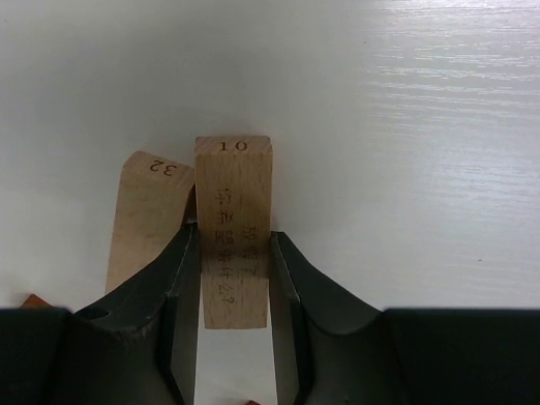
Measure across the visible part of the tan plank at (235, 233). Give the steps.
Actual span ≈ 2.3 cm
Opposite edges: (200, 233), (269, 233)
Apparent span = 269 − 200 = 69 px
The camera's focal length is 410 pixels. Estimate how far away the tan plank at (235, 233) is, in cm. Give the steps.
Depth = focal length × actual span ÷ apparent span = 410 × 2.3 ÷ 69 = 13.7 cm
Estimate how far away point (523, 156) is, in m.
0.123
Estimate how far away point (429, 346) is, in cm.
3.2
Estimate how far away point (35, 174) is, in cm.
16.0
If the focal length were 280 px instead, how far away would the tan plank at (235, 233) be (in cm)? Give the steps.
Depth = focal length × actual span ÷ apparent span = 280 × 2.3 ÷ 69 = 9.3 cm
